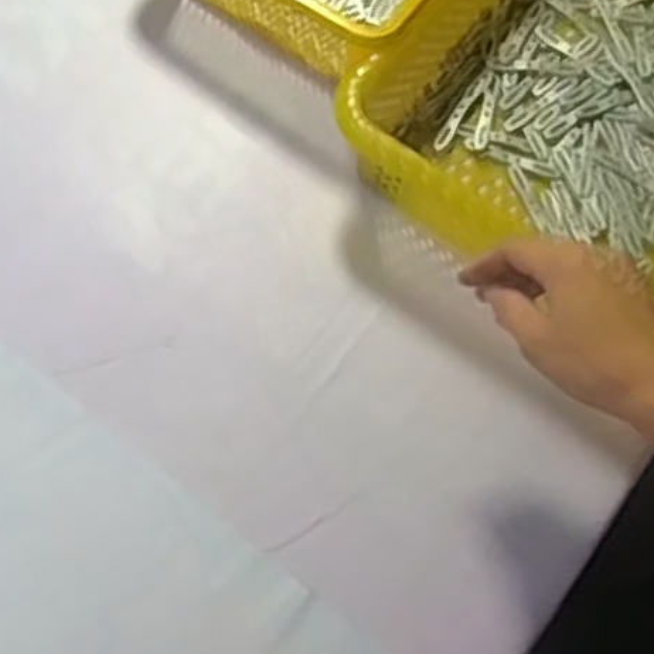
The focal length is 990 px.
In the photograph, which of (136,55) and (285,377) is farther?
(136,55)

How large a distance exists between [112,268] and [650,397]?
1.173ft

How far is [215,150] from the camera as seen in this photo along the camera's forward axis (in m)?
0.694

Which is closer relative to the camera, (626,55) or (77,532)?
(77,532)

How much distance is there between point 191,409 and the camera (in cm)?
62.9

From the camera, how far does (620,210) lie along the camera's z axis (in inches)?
27.97

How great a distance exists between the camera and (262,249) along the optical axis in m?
0.676

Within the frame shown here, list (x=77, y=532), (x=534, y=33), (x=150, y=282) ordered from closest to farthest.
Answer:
(x=77, y=532), (x=150, y=282), (x=534, y=33)

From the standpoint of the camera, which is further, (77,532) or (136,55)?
(136,55)

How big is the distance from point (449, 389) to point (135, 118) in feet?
0.955

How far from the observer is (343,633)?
58.8 centimetres

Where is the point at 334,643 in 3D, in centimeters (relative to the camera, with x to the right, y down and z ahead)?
(0.3, 18.6, 58.6)

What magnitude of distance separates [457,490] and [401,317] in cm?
11.9

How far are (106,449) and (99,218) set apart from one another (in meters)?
0.162

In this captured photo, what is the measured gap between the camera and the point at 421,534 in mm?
622

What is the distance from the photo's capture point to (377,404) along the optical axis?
65.0 centimetres

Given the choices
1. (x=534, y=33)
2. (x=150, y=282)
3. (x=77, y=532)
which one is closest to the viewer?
(x=77, y=532)

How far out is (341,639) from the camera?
1.926 ft

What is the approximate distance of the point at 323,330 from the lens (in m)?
0.665

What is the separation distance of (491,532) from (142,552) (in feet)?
0.710

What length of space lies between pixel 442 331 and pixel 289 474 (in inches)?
5.59

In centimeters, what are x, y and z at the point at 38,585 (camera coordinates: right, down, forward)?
(-17.5, 15.7, 58.5)

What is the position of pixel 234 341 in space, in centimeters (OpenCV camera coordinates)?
(-6.3, 1.0, 65.3)
